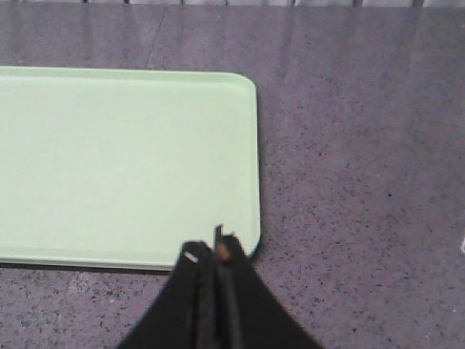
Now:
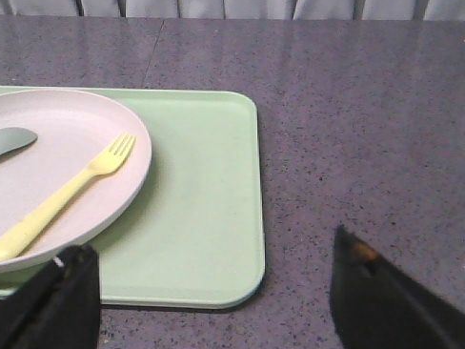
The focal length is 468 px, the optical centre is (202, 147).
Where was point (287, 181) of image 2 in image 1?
[286, 156]
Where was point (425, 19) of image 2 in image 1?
[424, 5]
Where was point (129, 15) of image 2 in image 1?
[132, 1]
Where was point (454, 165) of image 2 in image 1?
[449, 142]
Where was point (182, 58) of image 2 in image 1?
[185, 42]
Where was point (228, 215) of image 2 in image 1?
[229, 187]
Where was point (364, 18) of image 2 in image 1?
[364, 4]
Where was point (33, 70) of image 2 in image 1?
[39, 53]
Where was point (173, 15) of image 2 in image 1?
[176, 1]
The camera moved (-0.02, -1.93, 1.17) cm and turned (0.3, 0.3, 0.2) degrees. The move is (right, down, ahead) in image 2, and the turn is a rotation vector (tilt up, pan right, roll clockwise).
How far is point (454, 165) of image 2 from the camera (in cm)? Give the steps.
Match in image 1: (449, 142)
Lens distortion: small
With the camera's turn undone = (449, 142) rotated by (-0.3, -0.3, -0.2) degrees = (446, 144)
Parallax in y = 144 - 165 = -21 px
Pixels from centre = 144 - 147 = -3 px
Depth = (focal length × move down - pixels from centre × move ahead) / parallax = (468 × (-1.93) - (-3) × 1.17) / (-21) = (-903.24 - (-3.51)) / (-21) = -899.73 / (-21) = 42.8 cm
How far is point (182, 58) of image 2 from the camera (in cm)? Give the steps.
Match in image 1: (185, 42)
Lens distortion: small
With the camera's turn undone = (185, 42) rotated by (-0.3, -0.3, -0.2) degrees = (182, 45)
Parallax in y = 45 - 58 = -13 px
Pixels from centre = 45 - 147 = -102 px
Depth = (focal length × move down - pixels from centre × move ahead) / parallax = (468 × (-1.93) - (-102) × 1.17) / (-13) = (-903.24 - (-119.34)) / (-13) = -783.9 / (-13) = 60.3 cm
